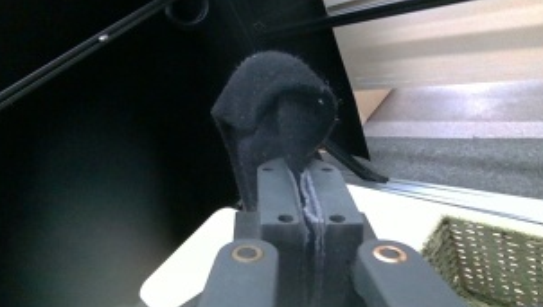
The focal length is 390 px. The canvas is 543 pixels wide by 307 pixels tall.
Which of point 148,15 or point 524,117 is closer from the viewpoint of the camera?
point 148,15

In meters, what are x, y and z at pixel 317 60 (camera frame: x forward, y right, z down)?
(1.467, 0.169, -0.347)

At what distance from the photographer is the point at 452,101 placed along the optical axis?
6.305ft

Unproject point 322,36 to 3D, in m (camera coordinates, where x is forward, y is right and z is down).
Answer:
(1.391, 0.179, -0.411)

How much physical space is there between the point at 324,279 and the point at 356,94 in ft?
6.78

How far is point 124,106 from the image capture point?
4.485 feet

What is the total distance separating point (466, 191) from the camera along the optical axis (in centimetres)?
140.2

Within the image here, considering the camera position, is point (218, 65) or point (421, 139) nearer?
point (218, 65)

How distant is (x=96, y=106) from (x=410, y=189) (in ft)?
3.89

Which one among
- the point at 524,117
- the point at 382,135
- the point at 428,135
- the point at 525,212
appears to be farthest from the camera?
the point at 382,135

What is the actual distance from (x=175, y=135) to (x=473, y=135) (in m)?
1.23

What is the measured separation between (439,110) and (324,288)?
2.01 metres

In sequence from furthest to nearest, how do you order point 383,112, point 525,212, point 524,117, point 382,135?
point 383,112 > point 382,135 > point 524,117 > point 525,212

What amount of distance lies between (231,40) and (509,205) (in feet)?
3.88

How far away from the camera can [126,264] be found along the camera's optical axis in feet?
4.64

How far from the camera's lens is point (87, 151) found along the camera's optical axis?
4.240 ft

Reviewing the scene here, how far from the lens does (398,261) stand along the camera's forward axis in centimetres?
6.9

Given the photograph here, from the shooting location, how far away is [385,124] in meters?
2.03

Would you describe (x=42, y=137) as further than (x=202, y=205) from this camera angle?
No

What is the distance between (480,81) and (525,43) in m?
0.21

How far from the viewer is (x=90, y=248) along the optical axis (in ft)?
4.34

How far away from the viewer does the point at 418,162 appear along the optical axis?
1.69 meters

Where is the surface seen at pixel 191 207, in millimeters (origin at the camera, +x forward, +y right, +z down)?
(1575, -327, 220)
